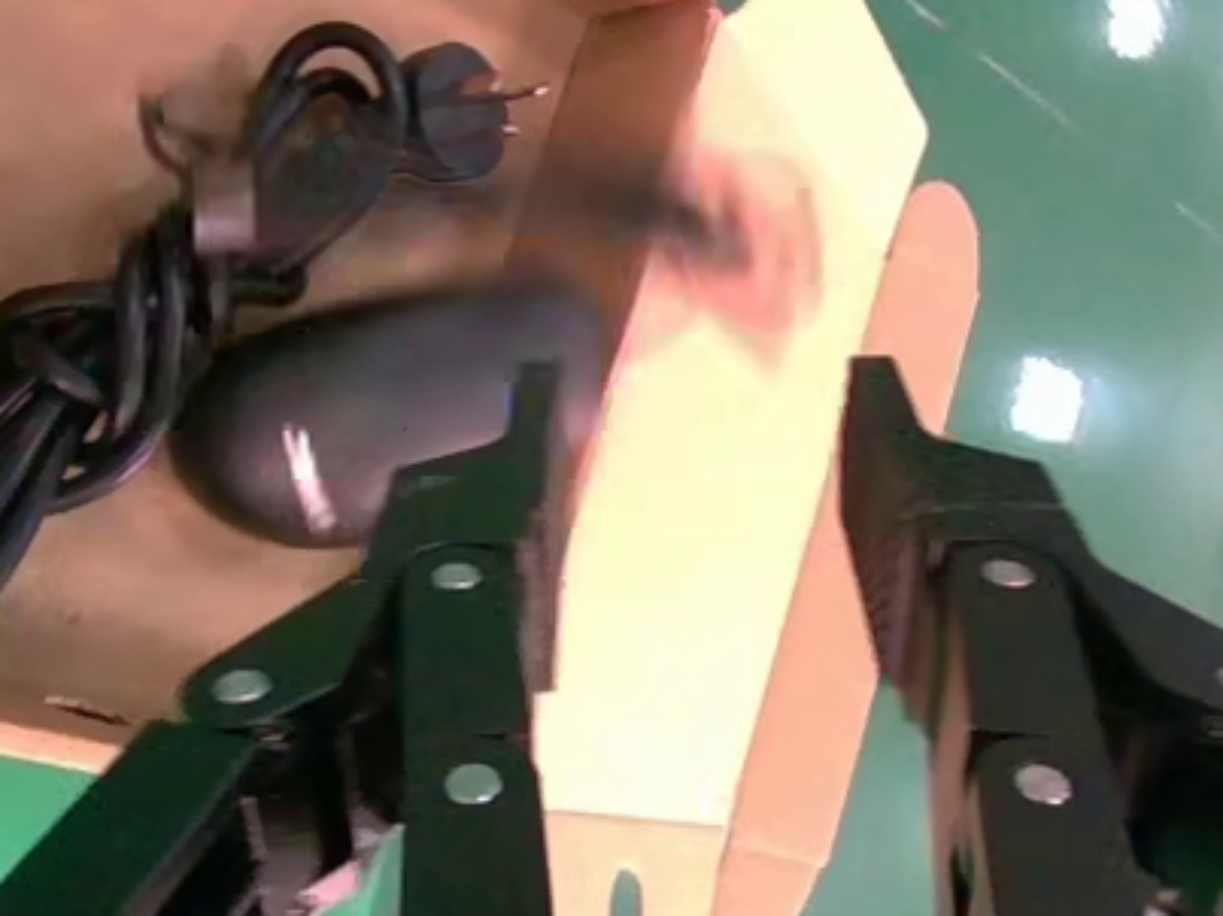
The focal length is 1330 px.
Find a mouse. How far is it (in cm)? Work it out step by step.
Pixel: (371, 414)
Edge pixels: (185, 482), (600, 334)
Apparent span = sqrt((600 - 185)^2 + (482 - 334)^2) = 441 px
Physical span ≈ 11.3 cm
Depth = focal length * physical span / apparent span = 1330 * 11.3 / 441 = 34.1 cm
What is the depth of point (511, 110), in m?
0.382
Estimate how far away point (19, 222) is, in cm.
29.2
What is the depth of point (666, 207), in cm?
36.6
